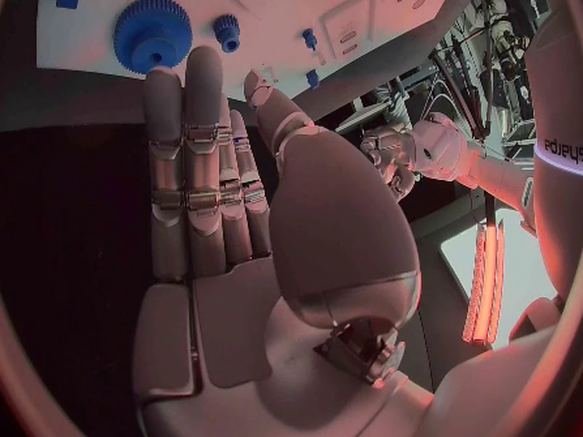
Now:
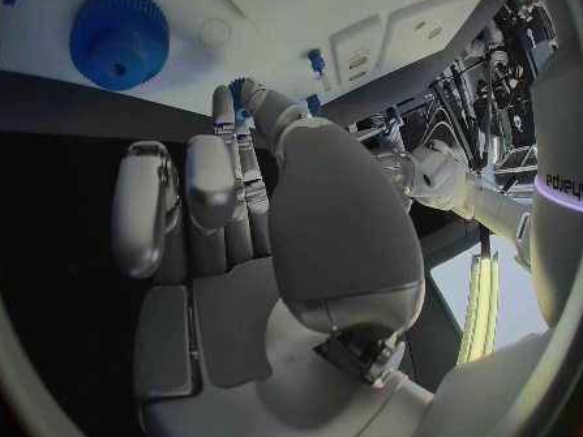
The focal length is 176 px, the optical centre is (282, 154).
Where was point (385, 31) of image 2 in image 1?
[369, 7]
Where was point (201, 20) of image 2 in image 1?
[215, 15]
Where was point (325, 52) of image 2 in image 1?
[317, 31]
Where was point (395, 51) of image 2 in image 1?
[383, 24]
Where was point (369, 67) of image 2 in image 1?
[360, 40]
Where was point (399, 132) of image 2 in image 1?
[405, 106]
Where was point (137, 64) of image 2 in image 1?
[170, 52]
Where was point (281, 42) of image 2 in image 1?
[278, 26]
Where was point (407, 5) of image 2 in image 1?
out of view
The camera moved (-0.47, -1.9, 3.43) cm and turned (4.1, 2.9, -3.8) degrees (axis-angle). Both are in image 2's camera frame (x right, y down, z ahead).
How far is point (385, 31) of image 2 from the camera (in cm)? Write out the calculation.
Match in image 1: (369, 7)
Lens distortion: too large to triangulate
Depth ≈ 15.7 cm
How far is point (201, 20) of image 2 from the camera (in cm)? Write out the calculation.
Match in image 1: (215, 15)
Lens distortion: too large to triangulate
Depth ≈ 9.1 cm
